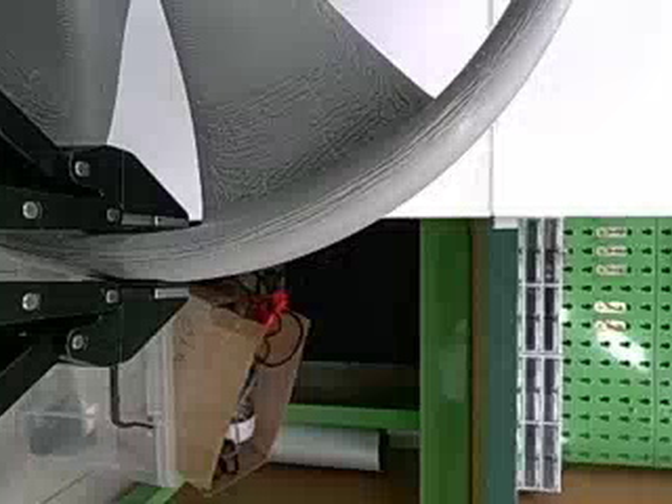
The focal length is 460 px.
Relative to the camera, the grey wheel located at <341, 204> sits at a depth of 0.117 meters.
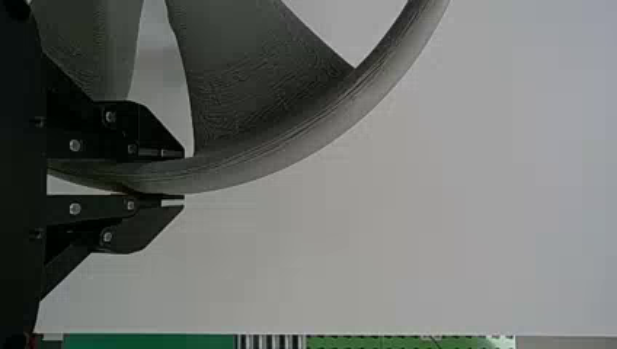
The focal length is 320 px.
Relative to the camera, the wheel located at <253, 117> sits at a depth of 0.140 meters.
